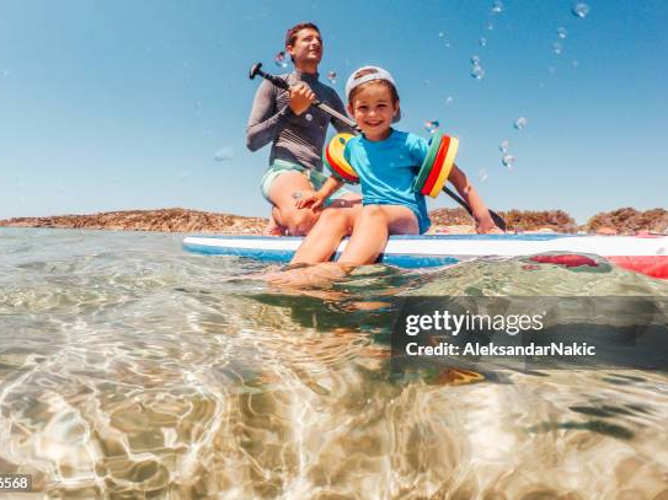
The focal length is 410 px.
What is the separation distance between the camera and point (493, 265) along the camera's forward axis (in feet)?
8.98

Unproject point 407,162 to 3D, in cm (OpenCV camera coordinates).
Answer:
(72, -85, 398)

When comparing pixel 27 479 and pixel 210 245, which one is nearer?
pixel 27 479

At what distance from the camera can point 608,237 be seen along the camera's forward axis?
122 inches

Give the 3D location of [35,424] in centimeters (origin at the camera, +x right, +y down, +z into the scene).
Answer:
(-83, 48, 110)

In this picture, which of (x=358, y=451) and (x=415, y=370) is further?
(x=415, y=370)

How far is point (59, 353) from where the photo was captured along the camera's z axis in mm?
1553

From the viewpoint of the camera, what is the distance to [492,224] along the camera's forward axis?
4228mm

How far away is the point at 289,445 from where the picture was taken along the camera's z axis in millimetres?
1086

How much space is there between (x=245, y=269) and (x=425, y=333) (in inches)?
113

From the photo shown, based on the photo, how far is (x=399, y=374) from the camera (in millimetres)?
1342

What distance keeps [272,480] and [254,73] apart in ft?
15.3

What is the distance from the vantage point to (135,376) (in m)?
1.36

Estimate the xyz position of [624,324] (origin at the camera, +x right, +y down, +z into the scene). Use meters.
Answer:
(1.29, 0.33, 1.84)

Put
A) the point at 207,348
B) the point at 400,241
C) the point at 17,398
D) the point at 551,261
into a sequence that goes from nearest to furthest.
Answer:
the point at 17,398, the point at 207,348, the point at 551,261, the point at 400,241

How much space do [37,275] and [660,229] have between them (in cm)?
1533

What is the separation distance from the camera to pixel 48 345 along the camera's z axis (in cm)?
163

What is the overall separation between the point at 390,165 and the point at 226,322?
2575mm

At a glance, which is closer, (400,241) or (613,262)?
(613,262)

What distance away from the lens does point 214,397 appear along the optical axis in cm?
125

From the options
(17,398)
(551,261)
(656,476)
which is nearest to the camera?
(656,476)

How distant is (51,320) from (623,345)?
105 inches

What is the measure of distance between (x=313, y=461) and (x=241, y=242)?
14.3 feet
